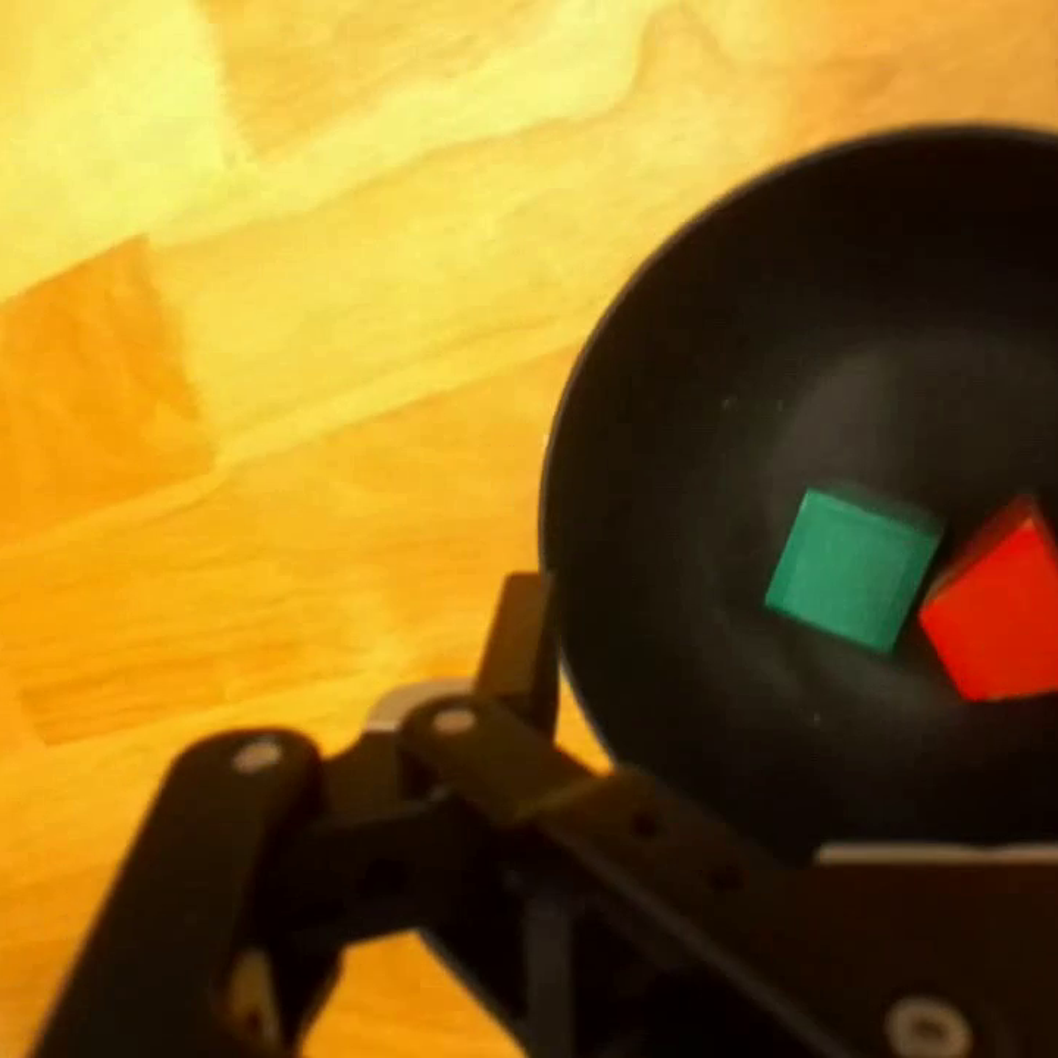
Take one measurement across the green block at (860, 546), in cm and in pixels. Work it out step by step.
Actual size ~ 3.5 cm
Opposite edges: (827, 633), (879, 500)
Size in the image = sqrt((879 - 827)**2 + (633 - 500)**2) = 143 px
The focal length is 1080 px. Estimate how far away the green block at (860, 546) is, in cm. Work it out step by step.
Distance from the camera = focal length * actual size / size in the image = 1080 * 3.5 / 143 = 26.4 cm
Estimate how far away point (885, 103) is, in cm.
26.2
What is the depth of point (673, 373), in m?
0.258
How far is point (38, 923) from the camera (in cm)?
43.6
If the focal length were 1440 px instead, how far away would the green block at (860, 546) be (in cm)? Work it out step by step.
Distance from the camera = focal length * actual size / size in the image = 1440 * 3.5 / 143 = 35.2 cm
